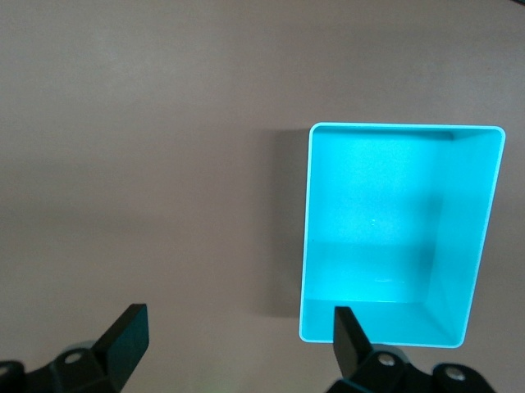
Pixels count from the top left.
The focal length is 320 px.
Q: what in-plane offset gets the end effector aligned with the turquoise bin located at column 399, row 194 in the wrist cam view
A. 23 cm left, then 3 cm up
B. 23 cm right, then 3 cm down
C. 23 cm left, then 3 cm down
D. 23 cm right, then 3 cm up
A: D. 23 cm right, then 3 cm up
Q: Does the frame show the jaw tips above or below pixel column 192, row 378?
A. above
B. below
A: A. above
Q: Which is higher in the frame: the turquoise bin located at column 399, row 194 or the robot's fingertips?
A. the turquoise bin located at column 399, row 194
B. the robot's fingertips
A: A. the turquoise bin located at column 399, row 194
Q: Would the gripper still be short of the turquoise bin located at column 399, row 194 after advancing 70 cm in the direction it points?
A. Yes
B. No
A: B. No
